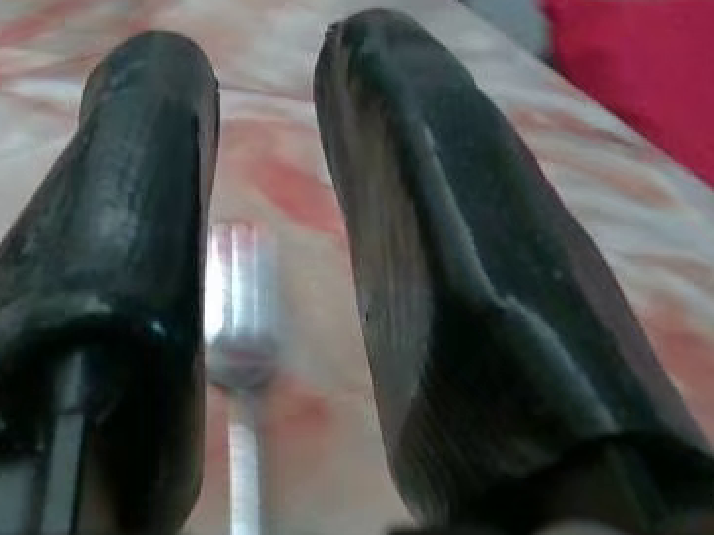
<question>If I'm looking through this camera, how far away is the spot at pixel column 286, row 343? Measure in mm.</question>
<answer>229 mm</answer>
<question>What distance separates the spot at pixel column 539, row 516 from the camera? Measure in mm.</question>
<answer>84 mm</answer>
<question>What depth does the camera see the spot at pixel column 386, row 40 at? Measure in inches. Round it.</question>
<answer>3 in</answer>
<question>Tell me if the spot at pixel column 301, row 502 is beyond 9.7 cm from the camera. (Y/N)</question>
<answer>Y</answer>
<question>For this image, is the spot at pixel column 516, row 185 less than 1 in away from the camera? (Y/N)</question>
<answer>N</answer>
